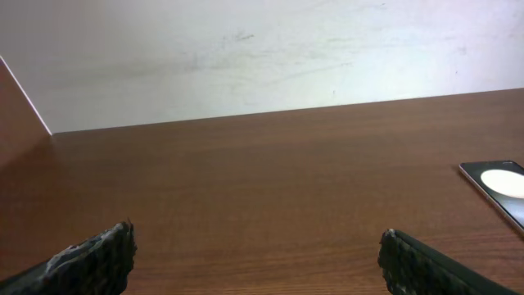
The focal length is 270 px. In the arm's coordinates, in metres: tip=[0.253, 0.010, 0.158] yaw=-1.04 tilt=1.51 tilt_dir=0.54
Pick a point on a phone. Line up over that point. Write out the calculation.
Phone: at (495, 176)
Going straight down, the gripper lands: below the image
Gap right in the image ~ 0.289 m
Gap up in the image ~ 0.216 m
Image right, in the arm's axes = (cos(yaw), sin(yaw)) = (cos(-1.04), sin(-1.04)) = (0.506, -0.862)
Image up, in the arm's axes = (-sin(yaw), cos(yaw)) = (0.862, 0.506)
Move = gap right * image right + gap up * image up = 0.289 * (0.506, -0.862) + 0.216 * (0.862, 0.506) = (0.332, -0.140) m
New position = tip + move = (0.253, 0.010) + (0.332, -0.140) = (0.585, -0.130) m
Length of the move = sqrt(0.332**2 + (-0.140)**2) = 0.360 m
Already lined up (within 0.02 m)? 0.360 >= 0.02, so no
